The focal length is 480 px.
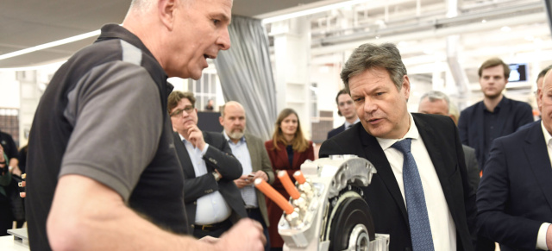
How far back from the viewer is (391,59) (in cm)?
162

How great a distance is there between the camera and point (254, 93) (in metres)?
6.09

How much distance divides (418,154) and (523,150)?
1.65 feet

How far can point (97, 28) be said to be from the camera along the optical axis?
222 inches

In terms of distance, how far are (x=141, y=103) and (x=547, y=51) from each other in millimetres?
13048

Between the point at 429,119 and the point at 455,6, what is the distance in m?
8.11

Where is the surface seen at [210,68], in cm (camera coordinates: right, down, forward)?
(-142, -124, 1051)

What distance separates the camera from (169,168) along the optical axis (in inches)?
35.6

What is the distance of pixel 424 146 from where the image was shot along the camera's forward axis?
5.71 ft

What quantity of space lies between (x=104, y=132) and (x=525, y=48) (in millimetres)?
13509

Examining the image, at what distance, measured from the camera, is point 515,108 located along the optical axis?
12.7 ft

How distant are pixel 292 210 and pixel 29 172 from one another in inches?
19.9

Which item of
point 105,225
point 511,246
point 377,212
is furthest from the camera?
point 511,246

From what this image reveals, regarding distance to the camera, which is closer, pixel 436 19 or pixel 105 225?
pixel 105 225

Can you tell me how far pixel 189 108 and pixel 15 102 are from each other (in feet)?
11.9

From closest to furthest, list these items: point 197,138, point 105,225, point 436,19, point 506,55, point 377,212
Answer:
point 105,225
point 377,212
point 197,138
point 436,19
point 506,55

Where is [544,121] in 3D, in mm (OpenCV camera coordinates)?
(1051, -17, 1891)

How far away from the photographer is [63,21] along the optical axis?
17.5 feet

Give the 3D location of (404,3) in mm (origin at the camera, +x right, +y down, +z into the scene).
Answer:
(3098, -2962, 11695)

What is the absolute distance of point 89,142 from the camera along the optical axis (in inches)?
27.0

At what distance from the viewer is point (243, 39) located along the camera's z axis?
603 centimetres

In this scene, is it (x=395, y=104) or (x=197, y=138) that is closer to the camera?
(x=395, y=104)

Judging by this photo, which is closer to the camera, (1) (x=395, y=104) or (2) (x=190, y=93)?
(1) (x=395, y=104)
